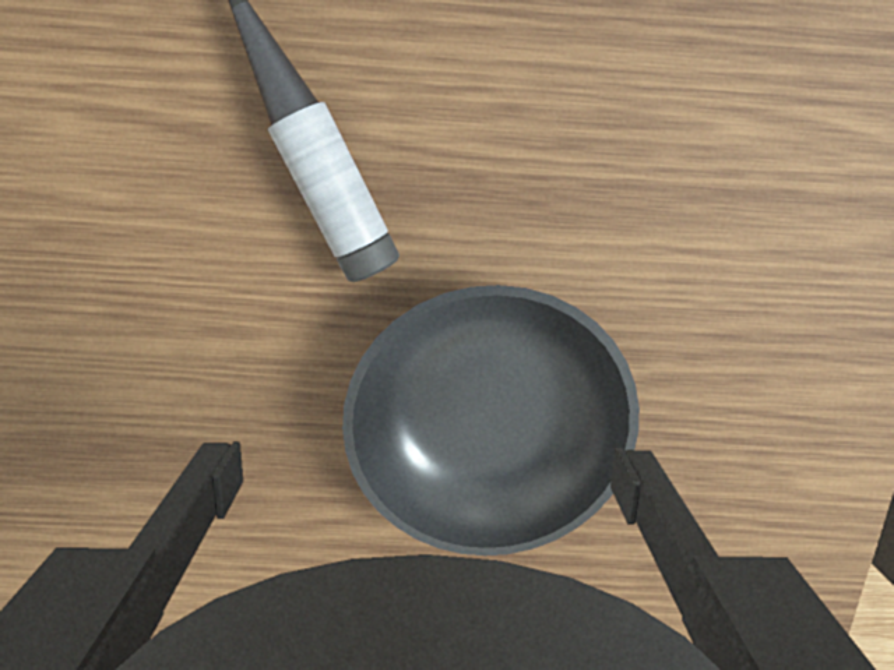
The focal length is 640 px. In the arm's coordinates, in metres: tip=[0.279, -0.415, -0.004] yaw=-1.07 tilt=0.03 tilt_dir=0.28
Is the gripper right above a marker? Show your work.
Marker: pixel (316, 155)
Where the gripper would land: (429, 383)
Gap right in the image ≈ -0.032 m
Gap up in the image ≈ 0.072 m
Image right, in the arm's axes = (cos(yaw), sin(yaw)) = (cos(-1.07), sin(-1.07)) = (0.480, -0.877)
Image up, in the arm's axes = (-sin(yaw), cos(yaw)) = (0.877, 0.480)
Move = gap right × image right + gap up × image up = -0.032 × (0.480, -0.877) + 0.072 × (0.877, 0.480) = (0.048, 0.063) m
Goal = tip + move = (0.279, -0.415) + (0.048, 0.063) = (0.327, -0.352) m
Length of the move = √(0.048² + 0.063²) = 0.079 m
Lined up (within 0.02 m)? 0.079 ≥ 0.02, so no
